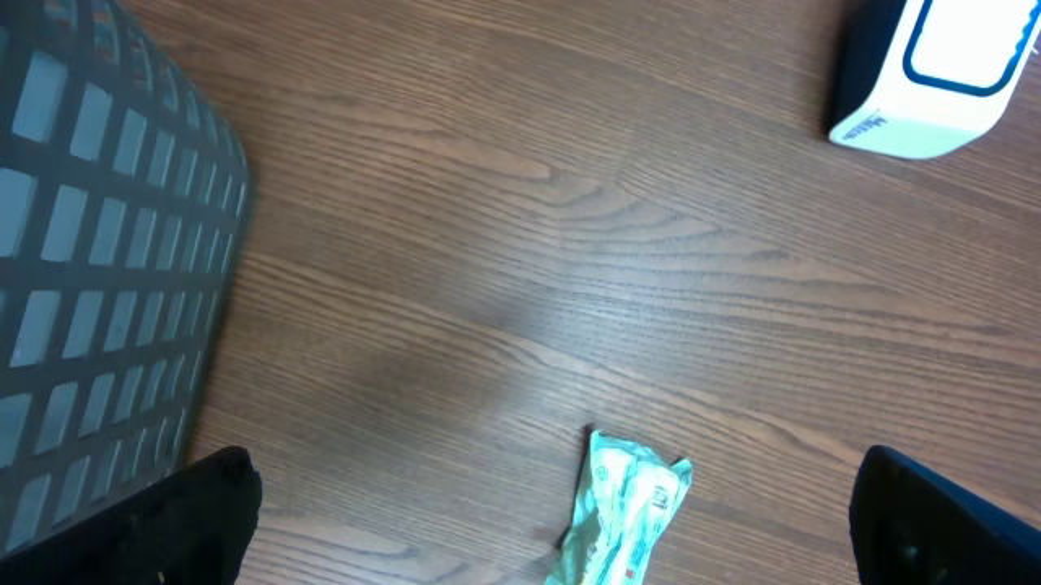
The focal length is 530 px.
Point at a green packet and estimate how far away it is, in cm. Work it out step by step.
Position in the image: (630, 494)
Edge pixels: (574, 508), (659, 534)
Span in the image = sqrt((659 - 574)^2 + (534 - 508)^2) = 89 px
True span: about 5.9 cm
Depth = focal length * true span / span in the image = 530 * 5.9 / 89 = 35.1 cm
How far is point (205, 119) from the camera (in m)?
0.263
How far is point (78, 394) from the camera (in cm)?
20.6
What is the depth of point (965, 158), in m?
0.404
